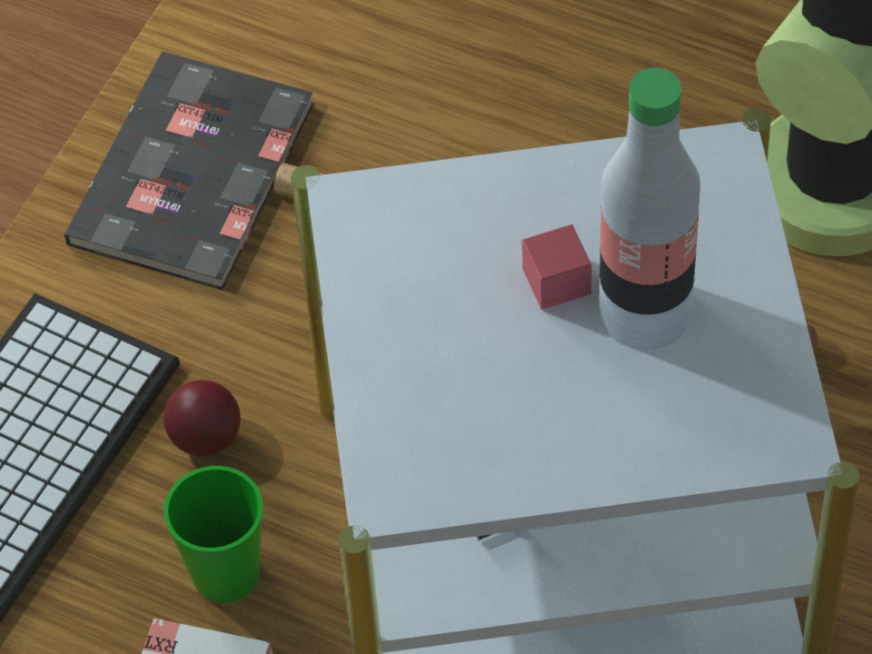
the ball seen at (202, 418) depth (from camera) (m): 2.15
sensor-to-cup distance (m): 2.13
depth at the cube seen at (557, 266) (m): 1.89
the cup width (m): 0.06
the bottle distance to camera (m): 1.77
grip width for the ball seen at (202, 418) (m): 0.06
